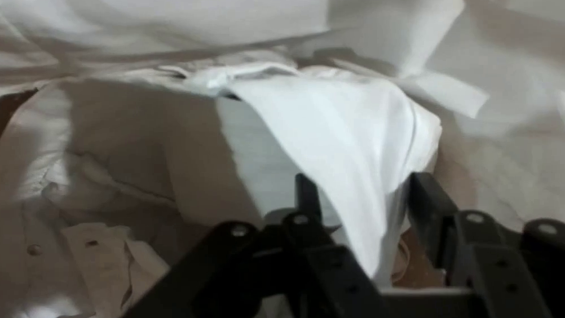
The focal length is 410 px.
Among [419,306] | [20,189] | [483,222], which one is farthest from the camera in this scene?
[20,189]

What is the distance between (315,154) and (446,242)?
0.174 feet

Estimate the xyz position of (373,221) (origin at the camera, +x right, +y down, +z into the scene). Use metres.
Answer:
(0.034, 0.023, 0.154)

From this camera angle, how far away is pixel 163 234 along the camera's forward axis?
302mm

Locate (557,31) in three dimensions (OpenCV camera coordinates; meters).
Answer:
(0.095, -0.044, 0.141)

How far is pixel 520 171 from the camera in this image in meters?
0.182

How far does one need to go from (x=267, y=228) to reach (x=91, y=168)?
20.1cm

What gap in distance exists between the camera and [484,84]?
170 mm

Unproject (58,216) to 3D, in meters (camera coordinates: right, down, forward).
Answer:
(-0.159, 0.041, 0.298)

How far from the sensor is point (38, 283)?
1.005 ft

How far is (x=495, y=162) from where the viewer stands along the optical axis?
0.625 feet

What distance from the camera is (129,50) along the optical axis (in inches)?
5.93

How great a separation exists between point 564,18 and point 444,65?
45mm

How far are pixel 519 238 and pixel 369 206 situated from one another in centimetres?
5.0

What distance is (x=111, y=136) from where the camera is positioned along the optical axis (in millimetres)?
279

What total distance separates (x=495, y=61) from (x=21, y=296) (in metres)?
0.340

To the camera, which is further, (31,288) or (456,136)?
(31,288)

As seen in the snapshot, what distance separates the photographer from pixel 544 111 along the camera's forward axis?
162 millimetres

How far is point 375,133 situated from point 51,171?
23.4 centimetres

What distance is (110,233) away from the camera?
0.952 ft

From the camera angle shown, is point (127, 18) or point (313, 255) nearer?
point (313, 255)

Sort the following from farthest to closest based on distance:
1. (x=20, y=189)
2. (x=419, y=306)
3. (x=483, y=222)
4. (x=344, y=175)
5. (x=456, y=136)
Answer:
(x=20, y=189) > (x=456, y=136) > (x=344, y=175) > (x=483, y=222) > (x=419, y=306)

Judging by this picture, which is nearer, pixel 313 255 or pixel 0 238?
pixel 313 255
